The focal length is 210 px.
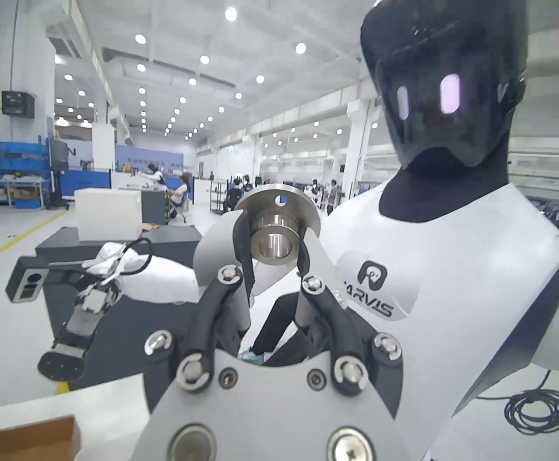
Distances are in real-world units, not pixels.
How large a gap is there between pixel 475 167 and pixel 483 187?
27 mm

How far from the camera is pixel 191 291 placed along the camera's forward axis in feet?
1.723

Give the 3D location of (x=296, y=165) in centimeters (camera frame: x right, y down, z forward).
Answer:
(87.4, -240.8, 739.3)

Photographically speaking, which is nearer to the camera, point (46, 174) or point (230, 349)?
point (230, 349)

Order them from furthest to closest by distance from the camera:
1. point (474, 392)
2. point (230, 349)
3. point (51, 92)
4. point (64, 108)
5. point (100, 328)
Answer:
1. point (64, 108)
2. point (51, 92)
3. point (100, 328)
4. point (474, 392)
5. point (230, 349)

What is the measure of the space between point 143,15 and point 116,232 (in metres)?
5.342

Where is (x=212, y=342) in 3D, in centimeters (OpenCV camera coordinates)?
(-2.0, 3.7, 6.9)

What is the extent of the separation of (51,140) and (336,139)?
25.731 ft

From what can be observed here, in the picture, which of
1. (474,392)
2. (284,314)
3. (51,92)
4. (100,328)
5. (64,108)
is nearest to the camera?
(474,392)

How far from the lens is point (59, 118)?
584.3 cm

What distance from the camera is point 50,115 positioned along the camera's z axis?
4.577 m

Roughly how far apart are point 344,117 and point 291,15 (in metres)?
3.439

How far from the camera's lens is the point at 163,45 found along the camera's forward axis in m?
4.526

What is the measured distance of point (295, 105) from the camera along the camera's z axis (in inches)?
264.68

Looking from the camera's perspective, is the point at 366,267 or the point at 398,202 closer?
the point at 366,267

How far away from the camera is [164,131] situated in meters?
6.853

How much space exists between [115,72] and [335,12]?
5999mm

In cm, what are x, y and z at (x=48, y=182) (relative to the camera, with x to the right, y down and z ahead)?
(-549.6, -125.9, 473.5)

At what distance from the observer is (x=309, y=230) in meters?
0.129

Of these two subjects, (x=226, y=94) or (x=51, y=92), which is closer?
(x=51, y=92)

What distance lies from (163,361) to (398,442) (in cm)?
7.0

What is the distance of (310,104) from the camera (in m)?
6.495

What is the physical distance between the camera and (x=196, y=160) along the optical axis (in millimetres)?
7335
